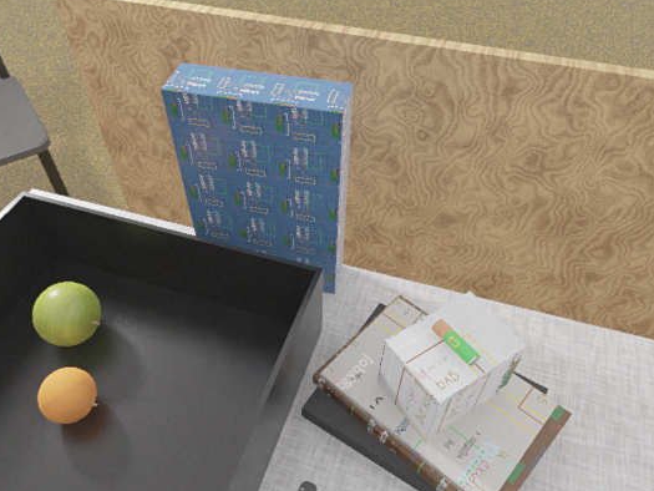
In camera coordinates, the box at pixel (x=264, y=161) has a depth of fifty-eight centimetres.
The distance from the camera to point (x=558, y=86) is seventy-one centimetres.
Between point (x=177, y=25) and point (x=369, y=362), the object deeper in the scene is point (x=177, y=25).
